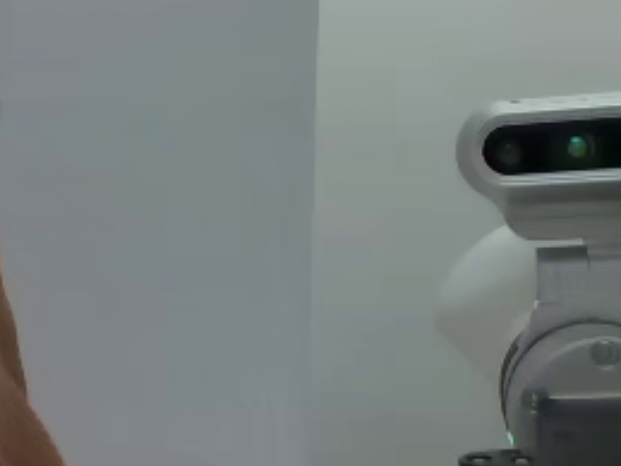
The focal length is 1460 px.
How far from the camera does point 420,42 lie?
163.9cm

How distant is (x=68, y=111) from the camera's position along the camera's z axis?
2.657 feet

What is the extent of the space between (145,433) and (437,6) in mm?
930

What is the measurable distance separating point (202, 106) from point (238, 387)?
156mm

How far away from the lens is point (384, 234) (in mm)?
1658

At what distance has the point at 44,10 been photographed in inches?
31.83

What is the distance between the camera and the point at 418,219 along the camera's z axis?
5.451ft

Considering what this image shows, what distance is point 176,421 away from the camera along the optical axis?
813 mm

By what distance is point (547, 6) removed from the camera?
1650 mm

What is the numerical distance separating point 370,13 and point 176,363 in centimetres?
89.2

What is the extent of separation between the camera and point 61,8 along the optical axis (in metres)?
0.808

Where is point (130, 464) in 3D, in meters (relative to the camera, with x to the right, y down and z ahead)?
(-0.099, 0.128, 0.815)

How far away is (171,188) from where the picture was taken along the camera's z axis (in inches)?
31.89

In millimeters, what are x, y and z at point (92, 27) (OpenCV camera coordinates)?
(-122, -115, 808)

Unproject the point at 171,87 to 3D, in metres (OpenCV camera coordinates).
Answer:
(-0.077, -0.081, 0.809)

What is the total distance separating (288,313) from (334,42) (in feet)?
2.825
